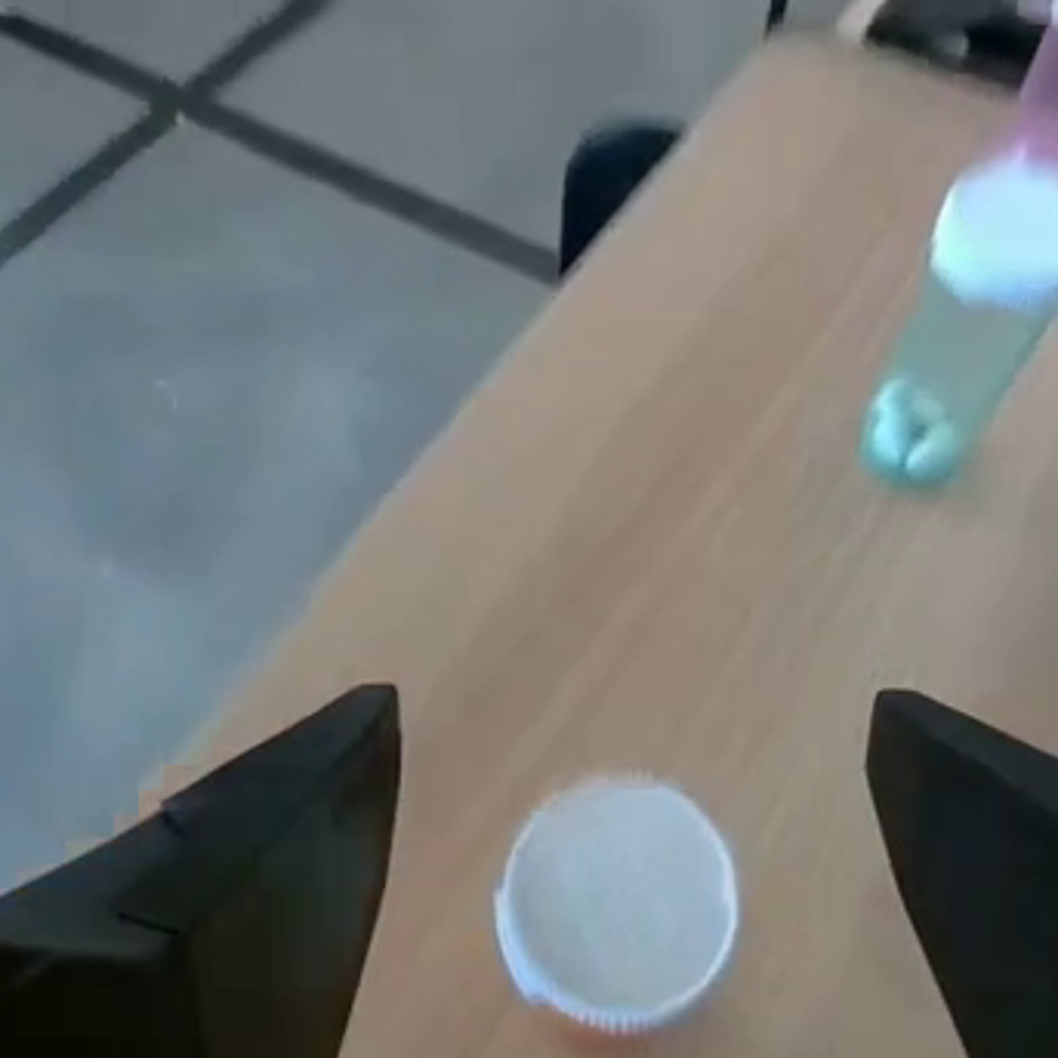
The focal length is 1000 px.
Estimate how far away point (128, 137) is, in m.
1.700
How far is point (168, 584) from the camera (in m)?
1.279
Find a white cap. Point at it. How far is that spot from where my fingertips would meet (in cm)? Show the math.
Where the fingertips would meet: at (657, 737), depth: about 11.0 cm
White cap: at (621, 905), depth: about 10.8 cm
Ahead = object depth - fingertip depth = 10.8 - 11.0 = -0.2 cm
Right of the fingertips: about -0.4 cm
Down from the fingertips: about 1.8 cm
Straight-line distance = sqrt(ahead^2 + right^2 + down^2) = sqrt((-0.2)^2 + (-0.4)^2 + 1.8^2) = 1.9 cm
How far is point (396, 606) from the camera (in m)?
0.194
